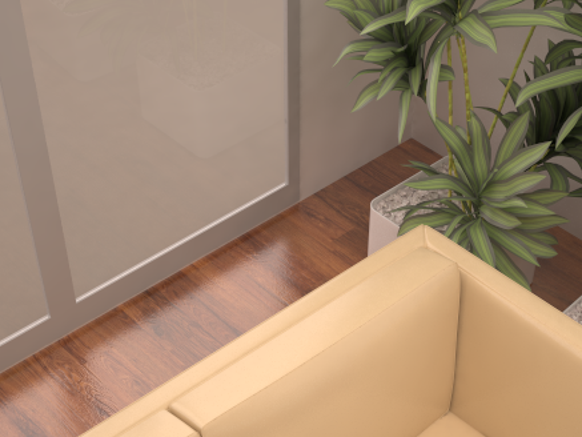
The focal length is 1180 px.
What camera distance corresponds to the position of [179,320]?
153 inches

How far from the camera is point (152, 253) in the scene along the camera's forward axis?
3936mm

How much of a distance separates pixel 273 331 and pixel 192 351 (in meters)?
1.11

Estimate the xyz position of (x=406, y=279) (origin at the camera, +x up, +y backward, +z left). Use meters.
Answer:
(-0.15, -2.81, -0.28)

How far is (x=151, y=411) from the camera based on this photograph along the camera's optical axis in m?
2.54

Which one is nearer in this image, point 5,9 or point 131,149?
point 5,9

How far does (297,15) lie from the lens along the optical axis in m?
3.87

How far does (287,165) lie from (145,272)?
0.65m

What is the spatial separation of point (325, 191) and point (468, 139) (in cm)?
95

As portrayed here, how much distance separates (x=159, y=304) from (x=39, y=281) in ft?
1.57

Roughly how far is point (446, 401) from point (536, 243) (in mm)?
688

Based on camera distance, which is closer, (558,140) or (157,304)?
(558,140)

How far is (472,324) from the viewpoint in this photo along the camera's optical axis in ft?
9.56

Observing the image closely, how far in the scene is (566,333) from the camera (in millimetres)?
2721

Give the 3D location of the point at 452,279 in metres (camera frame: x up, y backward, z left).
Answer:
(-0.15, -2.86, -0.39)

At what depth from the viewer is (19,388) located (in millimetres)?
3659

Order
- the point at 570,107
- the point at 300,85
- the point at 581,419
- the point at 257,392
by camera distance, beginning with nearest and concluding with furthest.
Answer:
1. the point at 257,392
2. the point at 581,419
3. the point at 570,107
4. the point at 300,85

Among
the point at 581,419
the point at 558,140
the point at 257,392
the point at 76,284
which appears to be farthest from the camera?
the point at 76,284

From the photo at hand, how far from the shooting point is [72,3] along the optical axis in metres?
3.23

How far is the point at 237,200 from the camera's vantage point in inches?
162

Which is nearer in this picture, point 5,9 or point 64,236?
point 5,9

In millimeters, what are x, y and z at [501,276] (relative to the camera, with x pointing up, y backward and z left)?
(-142, -2874, -509)

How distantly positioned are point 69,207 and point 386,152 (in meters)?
1.48
